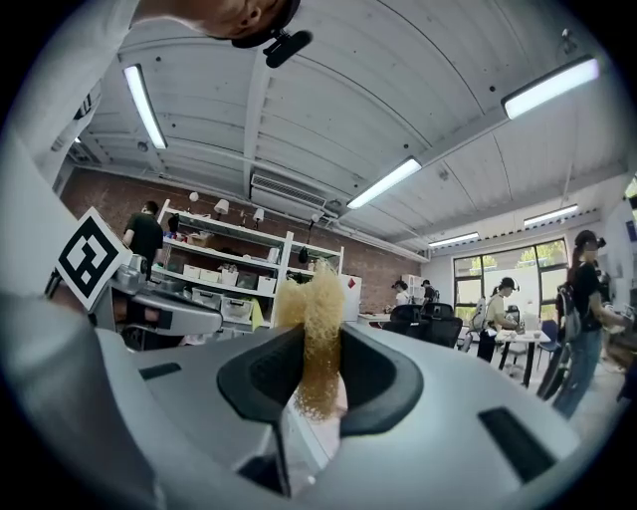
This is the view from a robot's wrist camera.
* **Euclidean distance pixel (x=388, y=174) to pixel (x=254, y=287) (meters):** 2.21
* **Euclidean distance pixel (x=278, y=204) to pixel (x=269, y=161) (meters):** 0.78
* **Euclidean distance pixel (x=294, y=265) to pixel (x=210, y=290) (meters):** 1.48
* **pixel (x=388, y=174) depth (meters):** 1.48
* **closer one (pixel (x=210, y=290), pixel (x=278, y=204)):** pixel (x=210, y=290)
* **further back: pixel (x=254, y=287) or pixel (x=294, y=265):** pixel (x=294, y=265)
* **pixel (x=269, y=161) depth (meters):** 2.00
